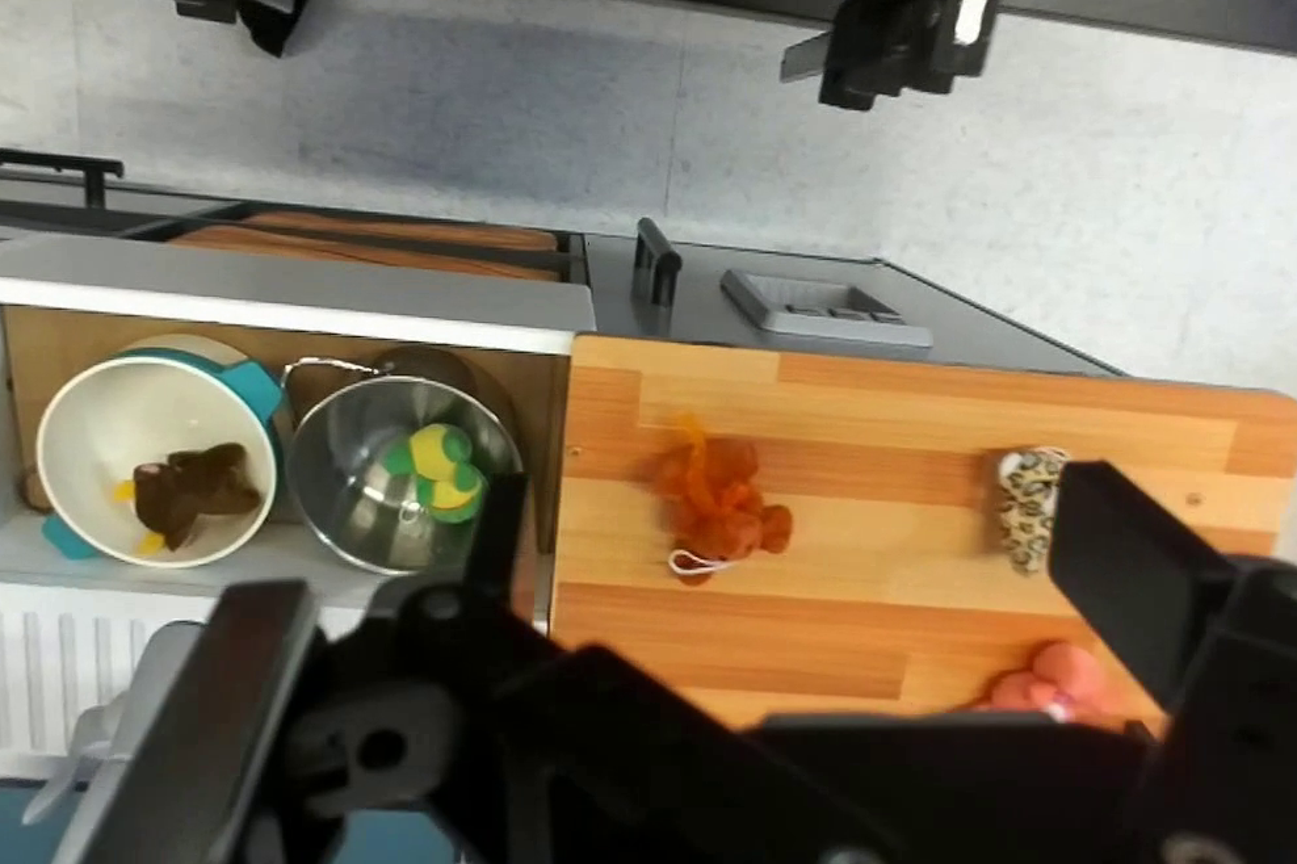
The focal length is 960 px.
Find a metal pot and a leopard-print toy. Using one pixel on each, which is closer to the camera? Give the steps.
Metal pot: pixel (425, 386), depth ≈ 57.2 cm
Leopard-print toy: pixel (1027, 472), depth ≈ 48.0 cm
Comparison: 48.0 < 57.2
Answer: leopard-print toy
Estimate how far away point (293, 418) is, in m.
0.56
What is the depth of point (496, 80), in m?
0.96
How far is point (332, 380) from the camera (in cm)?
55.4
